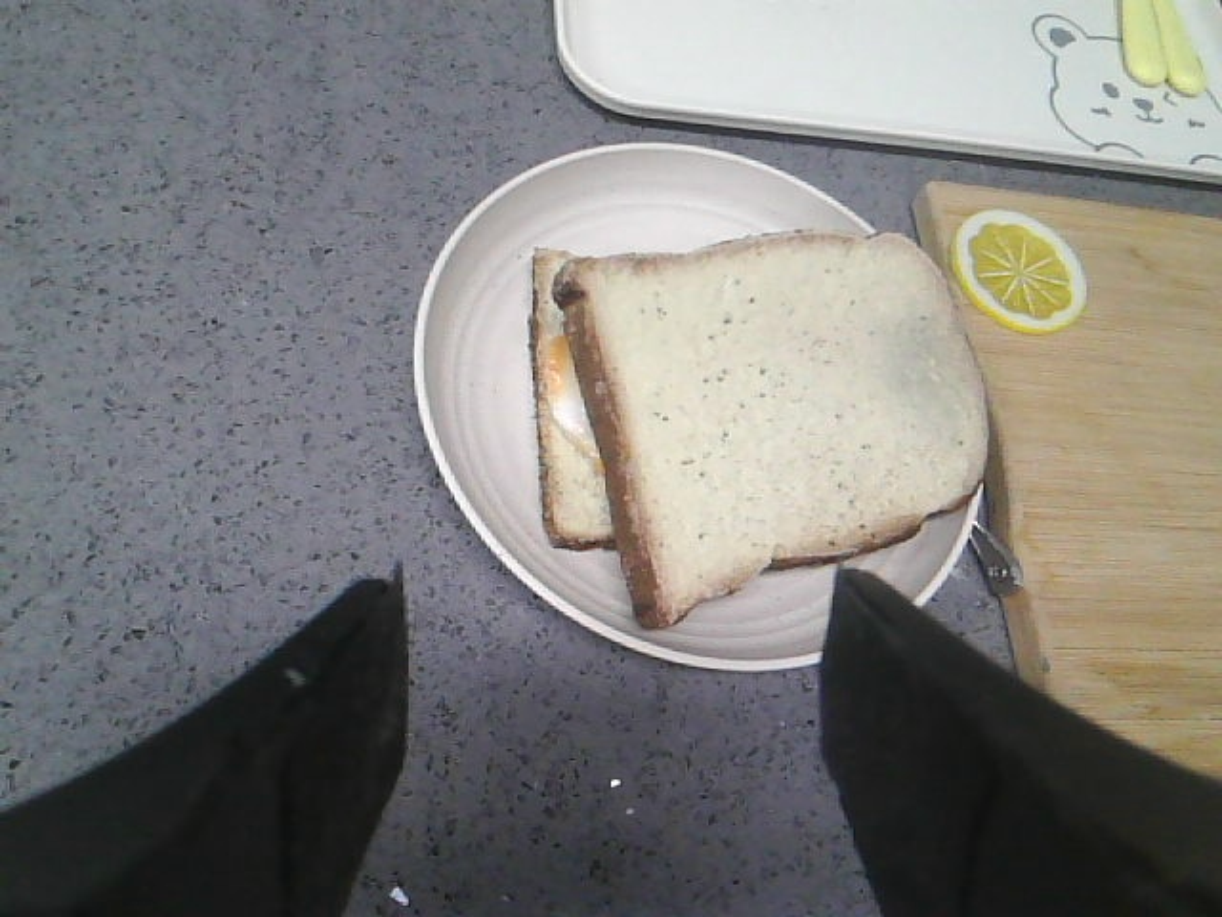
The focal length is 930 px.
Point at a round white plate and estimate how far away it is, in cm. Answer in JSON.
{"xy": [478, 363], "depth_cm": 32.2}
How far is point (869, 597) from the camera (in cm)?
10.3
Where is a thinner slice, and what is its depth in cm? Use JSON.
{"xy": [568, 480], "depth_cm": 29.8}
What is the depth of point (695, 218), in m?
0.371
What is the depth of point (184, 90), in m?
0.351
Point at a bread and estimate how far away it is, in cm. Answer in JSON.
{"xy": [785, 409], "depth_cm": 29.7}
